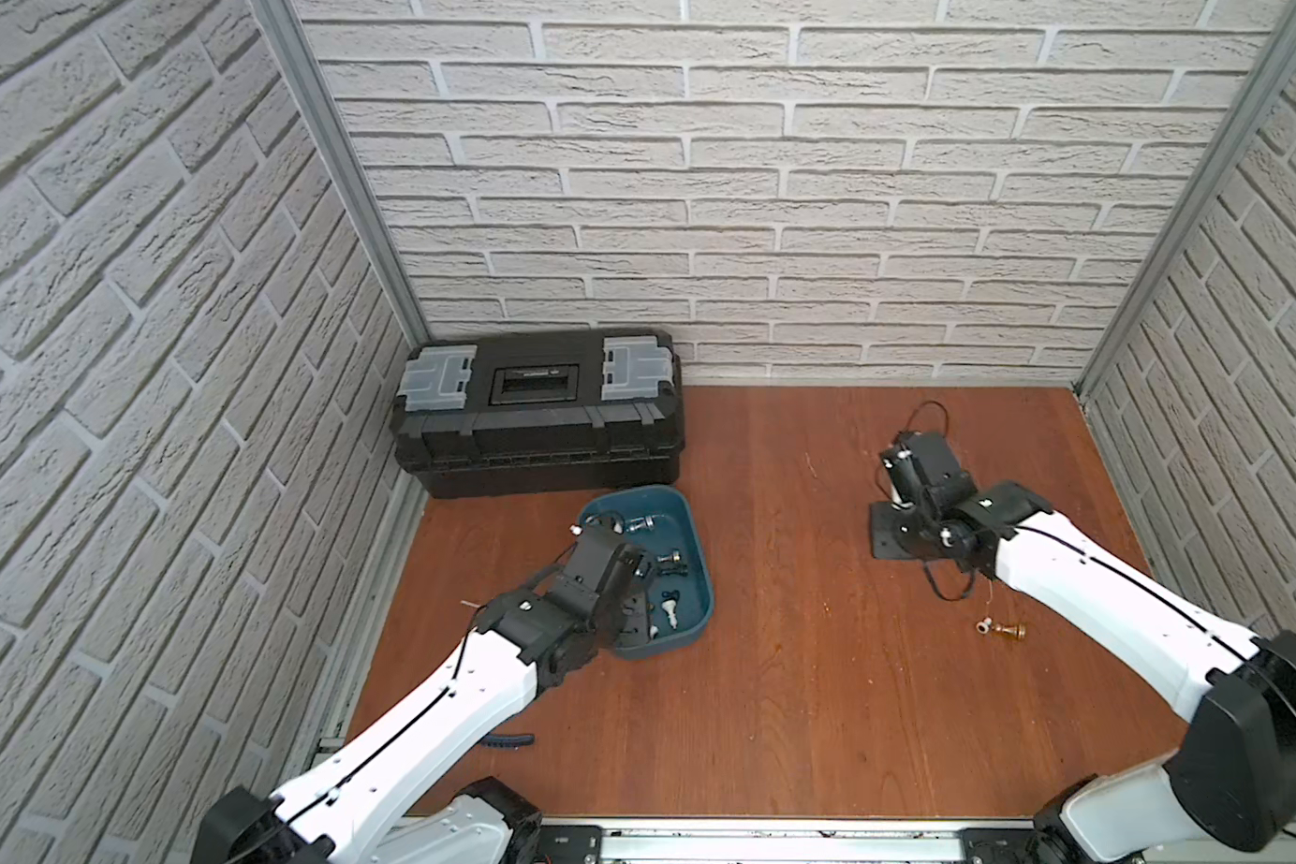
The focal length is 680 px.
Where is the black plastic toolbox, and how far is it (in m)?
(527, 411), 0.948 m
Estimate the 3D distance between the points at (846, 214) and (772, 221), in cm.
11.2
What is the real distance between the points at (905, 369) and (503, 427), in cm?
72.0
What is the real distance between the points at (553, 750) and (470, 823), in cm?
22.5
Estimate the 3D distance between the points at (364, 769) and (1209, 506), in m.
1.053
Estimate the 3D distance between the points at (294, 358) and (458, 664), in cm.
54.5
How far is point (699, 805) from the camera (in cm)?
79.7
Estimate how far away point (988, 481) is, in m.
1.097
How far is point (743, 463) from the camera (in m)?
1.122
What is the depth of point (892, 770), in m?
0.825
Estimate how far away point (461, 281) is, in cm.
110.8
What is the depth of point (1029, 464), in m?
1.119
